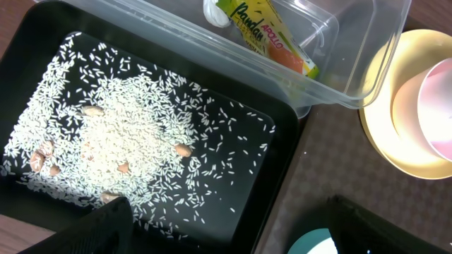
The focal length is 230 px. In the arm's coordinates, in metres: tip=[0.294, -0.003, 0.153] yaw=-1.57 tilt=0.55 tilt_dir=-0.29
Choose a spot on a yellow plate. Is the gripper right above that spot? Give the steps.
Yellow plate: at (424, 46)
Where the gripper would land: (200, 167)
Error right in the picture ≈ 0.279 m
Error up in the picture ≈ 0.152 m
Picture right, in the arm's axes = (cos(yaw), sin(yaw)) = (cos(-1.57), sin(-1.57)) = (0.001, -1.000)
Picture up, in the arm's axes = (-sin(yaw), cos(yaw)) = (1.000, 0.001)
Move = error right * picture right + error up * picture up = 0.279 * (0.001, -1.000) + 0.152 * (1.000, 0.001) = (0.152, -0.279) m
Goal = tip + move = (0.294, -0.003) + (0.152, -0.279) = (0.446, -0.282) m
Length of the move = sqrt(0.152^2 + (-0.279)^2) = 0.318 m
Lined up (within 0.02 m)? 0.318 >= 0.02, so no
